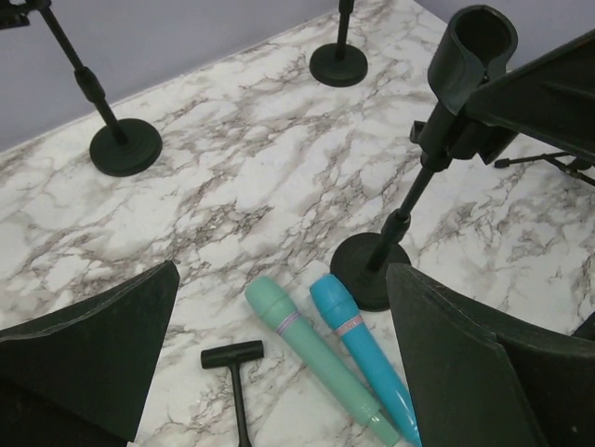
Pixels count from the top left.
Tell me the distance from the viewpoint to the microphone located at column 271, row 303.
approximately 16.9 in
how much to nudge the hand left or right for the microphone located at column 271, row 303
left 1.0 in
